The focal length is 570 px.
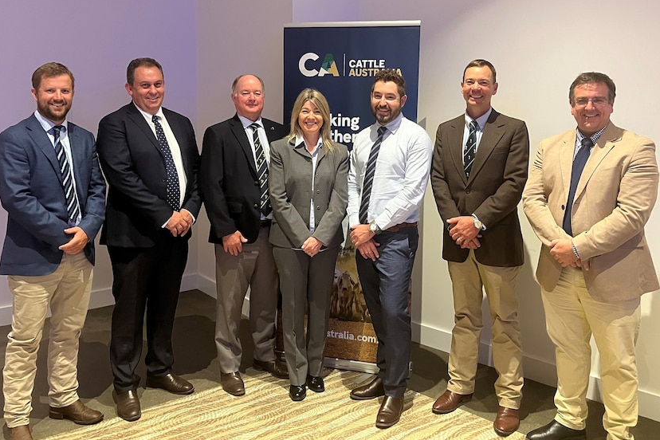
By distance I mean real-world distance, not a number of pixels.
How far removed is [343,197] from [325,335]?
2.89ft

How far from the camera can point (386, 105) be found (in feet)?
10.5

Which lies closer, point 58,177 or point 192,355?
point 58,177

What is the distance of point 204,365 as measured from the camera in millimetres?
3968

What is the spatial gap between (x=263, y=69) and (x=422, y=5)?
142cm

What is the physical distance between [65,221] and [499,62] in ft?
9.35

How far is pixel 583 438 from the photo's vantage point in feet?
9.91

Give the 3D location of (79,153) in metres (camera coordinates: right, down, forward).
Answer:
(-1.32, -0.35, 3.02)

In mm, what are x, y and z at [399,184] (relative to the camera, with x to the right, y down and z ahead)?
(390, -198, 3209)

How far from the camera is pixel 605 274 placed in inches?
107

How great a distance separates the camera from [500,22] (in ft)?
12.5

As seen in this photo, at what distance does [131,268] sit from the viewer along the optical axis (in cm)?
326

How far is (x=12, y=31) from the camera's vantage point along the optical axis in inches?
179

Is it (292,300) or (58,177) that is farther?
(292,300)

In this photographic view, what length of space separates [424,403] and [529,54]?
2287mm

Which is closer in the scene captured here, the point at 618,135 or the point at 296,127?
the point at 618,135

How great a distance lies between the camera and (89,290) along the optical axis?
318cm

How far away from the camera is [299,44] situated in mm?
3994

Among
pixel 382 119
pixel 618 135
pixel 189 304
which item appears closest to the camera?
pixel 618 135

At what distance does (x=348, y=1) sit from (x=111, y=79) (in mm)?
2206

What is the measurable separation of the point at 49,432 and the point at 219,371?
1126 mm

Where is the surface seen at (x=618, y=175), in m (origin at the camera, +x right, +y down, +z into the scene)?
(1.35, -0.21, 2.69)

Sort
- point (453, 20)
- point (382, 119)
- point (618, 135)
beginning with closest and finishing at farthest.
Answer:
1. point (618, 135)
2. point (382, 119)
3. point (453, 20)
